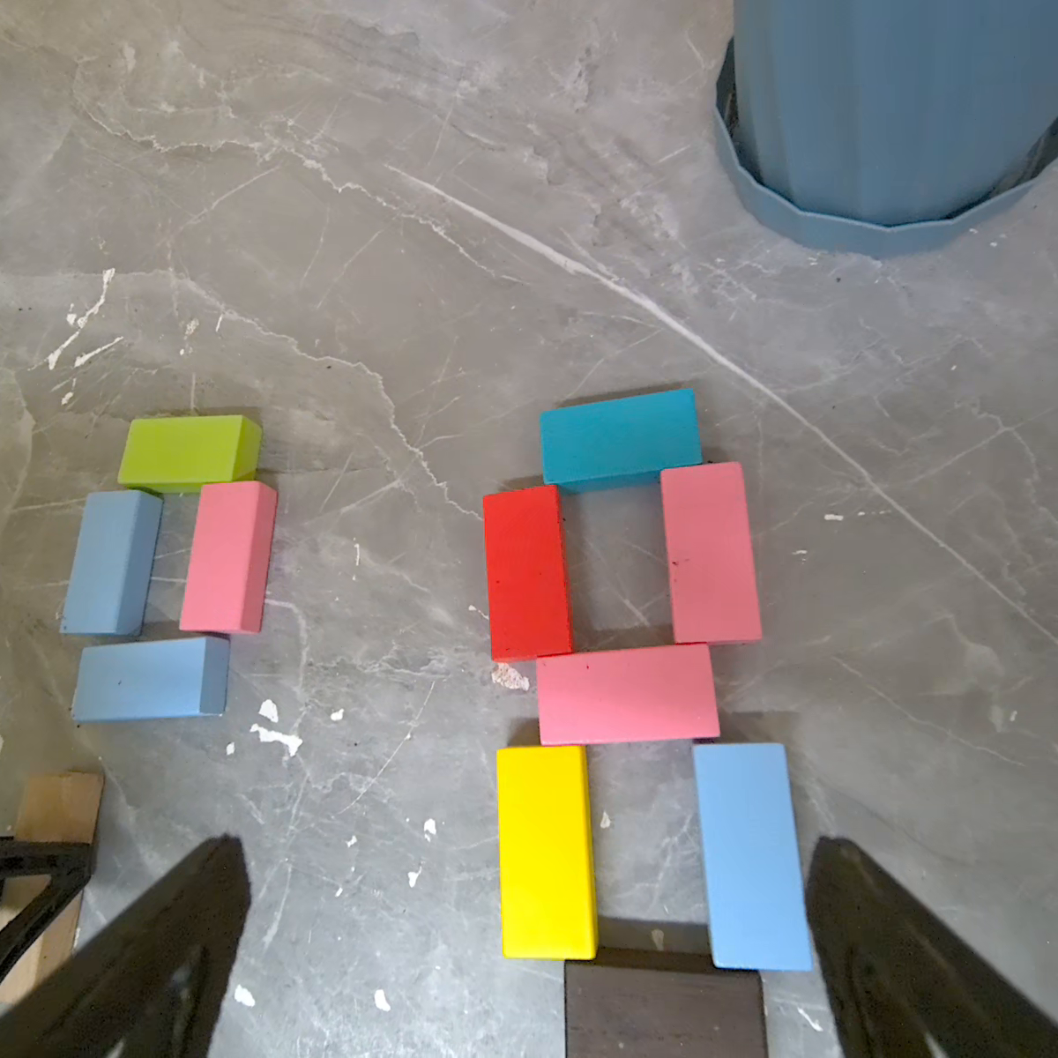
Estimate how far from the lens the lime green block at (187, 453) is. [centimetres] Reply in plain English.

The distance from the camera to the lime green block at (187, 453) is 26.7 centimetres.

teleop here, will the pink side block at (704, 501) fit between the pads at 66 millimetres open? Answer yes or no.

Yes

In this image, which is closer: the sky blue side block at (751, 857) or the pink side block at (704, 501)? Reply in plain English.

Weighing the sky blue side block at (751, 857) against the pink side block at (704, 501) for camera distance, the nearer is the sky blue side block.

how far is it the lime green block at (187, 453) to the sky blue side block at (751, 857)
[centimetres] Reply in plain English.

The Euclidean distance from the lime green block at (187, 453) to the sky blue side block at (751, 857) measures 26.7 centimetres.

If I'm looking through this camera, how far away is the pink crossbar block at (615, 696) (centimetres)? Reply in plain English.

From where the picture was taken, the pink crossbar block at (615, 696) is about 20.4 centimetres away.

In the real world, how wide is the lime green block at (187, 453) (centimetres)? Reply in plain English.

The lime green block at (187, 453) is roughly 3.3 centimetres across.

